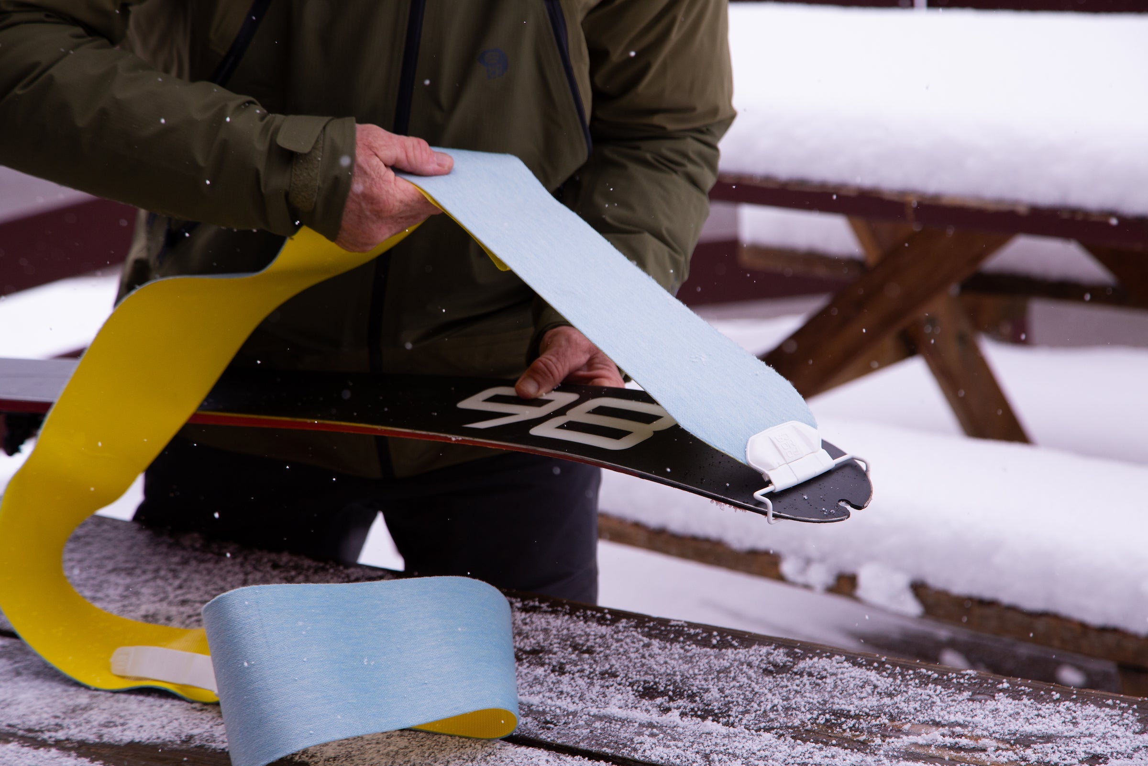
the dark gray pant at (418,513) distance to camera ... 1.66 m
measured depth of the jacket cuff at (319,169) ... 1.32 m
